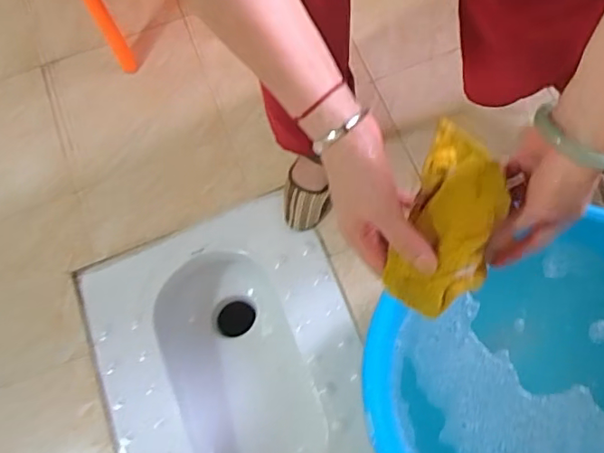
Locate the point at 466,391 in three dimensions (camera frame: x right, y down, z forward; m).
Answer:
(0.236, 0.237, 0.741)

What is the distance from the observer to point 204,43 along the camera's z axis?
3.669 feet

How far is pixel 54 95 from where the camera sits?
1142 mm

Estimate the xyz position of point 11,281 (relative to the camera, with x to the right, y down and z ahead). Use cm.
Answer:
(-50.3, 9.9, 100.8)

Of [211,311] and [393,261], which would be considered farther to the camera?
[211,311]

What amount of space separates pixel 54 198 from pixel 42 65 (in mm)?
302

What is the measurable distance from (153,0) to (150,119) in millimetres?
265

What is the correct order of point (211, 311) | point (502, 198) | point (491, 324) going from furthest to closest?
point (211, 311)
point (491, 324)
point (502, 198)

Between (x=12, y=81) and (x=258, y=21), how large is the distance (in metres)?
0.99

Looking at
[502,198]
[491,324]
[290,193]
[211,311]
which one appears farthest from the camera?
[211,311]

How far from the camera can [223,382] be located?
1.01 metres

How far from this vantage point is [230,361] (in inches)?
40.70

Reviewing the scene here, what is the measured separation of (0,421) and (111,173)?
0.46m

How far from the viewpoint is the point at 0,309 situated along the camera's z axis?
995mm

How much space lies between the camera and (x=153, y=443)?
881mm

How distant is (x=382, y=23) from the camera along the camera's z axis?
3.543 feet

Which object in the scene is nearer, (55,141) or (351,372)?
(351,372)

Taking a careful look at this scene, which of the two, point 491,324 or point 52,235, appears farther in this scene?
point 52,235

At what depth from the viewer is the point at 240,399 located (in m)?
0.98

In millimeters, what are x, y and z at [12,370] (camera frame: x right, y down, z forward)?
(-480, 243, 958)

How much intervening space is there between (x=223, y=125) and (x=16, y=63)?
0.46 meters

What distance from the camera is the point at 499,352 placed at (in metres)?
0.75

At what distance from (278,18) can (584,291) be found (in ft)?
2.15
